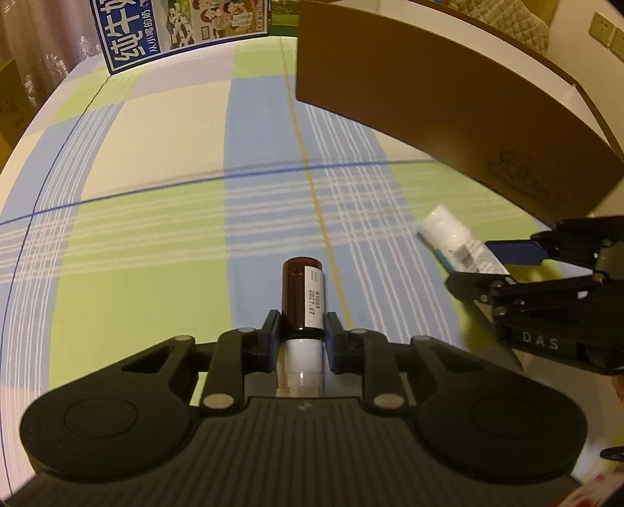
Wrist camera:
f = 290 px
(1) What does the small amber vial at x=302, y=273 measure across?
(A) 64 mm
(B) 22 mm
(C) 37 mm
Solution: (B)
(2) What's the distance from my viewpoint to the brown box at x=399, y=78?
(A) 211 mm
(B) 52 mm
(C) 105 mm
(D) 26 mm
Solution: (A)
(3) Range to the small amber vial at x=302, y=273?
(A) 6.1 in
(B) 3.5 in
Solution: (A)
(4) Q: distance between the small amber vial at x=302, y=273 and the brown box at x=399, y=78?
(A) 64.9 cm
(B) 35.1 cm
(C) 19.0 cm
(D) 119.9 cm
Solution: (C)
